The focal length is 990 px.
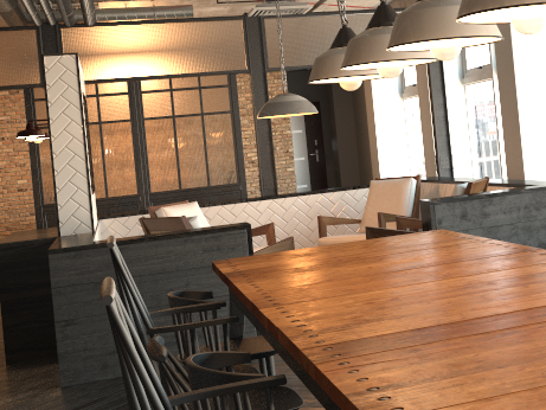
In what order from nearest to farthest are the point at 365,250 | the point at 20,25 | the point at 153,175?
1. the point at 365,250
2. the point at 20,25
3. the point at 153,175

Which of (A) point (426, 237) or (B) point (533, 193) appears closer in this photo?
(A) point (426, 237)

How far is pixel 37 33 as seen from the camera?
10.4 m

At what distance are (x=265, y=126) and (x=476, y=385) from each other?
897 cm

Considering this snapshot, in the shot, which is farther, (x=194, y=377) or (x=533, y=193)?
(x=533, y=193)

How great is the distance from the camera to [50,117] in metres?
7.54

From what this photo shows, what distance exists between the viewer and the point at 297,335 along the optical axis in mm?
2709

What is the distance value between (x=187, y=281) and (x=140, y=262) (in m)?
0.31

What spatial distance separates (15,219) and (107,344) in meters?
9.06

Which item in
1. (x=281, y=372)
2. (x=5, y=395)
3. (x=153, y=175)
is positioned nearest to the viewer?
(x=281, y=372)

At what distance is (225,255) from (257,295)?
300 cm

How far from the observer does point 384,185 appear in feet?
31.2

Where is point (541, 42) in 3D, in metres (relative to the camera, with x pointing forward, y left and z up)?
(9.11, -2.53, 1.55)

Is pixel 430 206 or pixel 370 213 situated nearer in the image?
pixel 430 206

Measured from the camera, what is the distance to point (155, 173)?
11.7 metres

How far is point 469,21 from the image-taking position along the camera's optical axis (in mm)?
2430

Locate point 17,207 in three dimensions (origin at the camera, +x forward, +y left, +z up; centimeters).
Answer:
(1517, 343, 0)

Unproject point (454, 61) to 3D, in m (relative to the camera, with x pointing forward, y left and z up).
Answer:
(11.87, -2.18, 1.75)

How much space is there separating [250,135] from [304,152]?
284 centimetres

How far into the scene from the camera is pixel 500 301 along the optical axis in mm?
2778

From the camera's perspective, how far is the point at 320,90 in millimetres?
18330

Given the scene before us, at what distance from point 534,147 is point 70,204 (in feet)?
13.7

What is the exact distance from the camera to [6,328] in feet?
24.8
